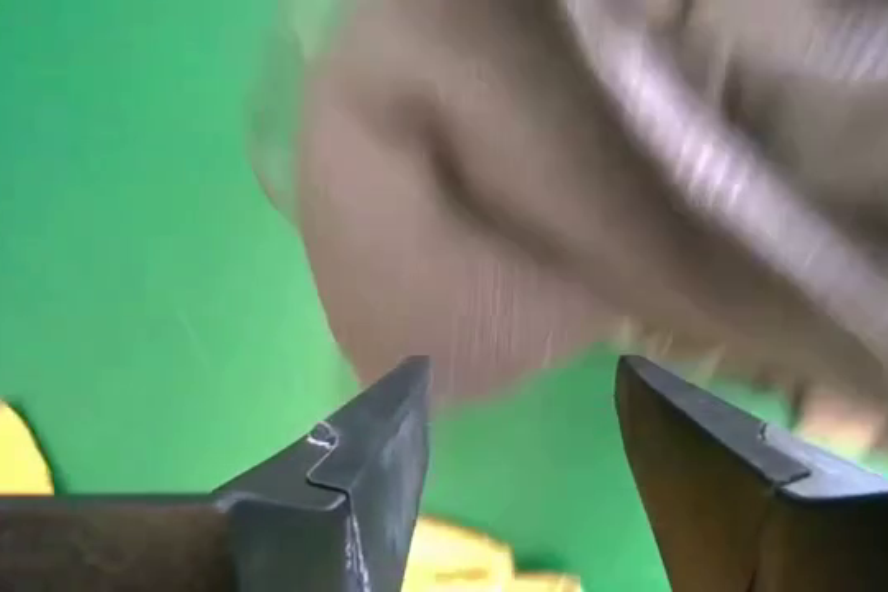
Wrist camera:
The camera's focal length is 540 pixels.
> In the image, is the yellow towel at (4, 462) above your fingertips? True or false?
false
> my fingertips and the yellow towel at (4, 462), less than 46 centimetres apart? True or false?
true
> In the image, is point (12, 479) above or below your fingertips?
below
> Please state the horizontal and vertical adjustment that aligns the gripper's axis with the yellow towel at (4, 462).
22.7 centimetres to the left; 9.7 centimetres down
